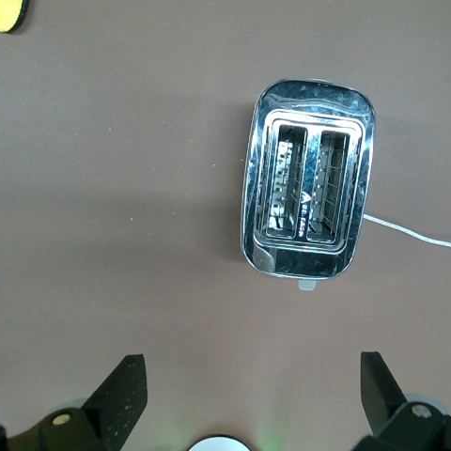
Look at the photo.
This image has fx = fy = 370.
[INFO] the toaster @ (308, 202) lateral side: right
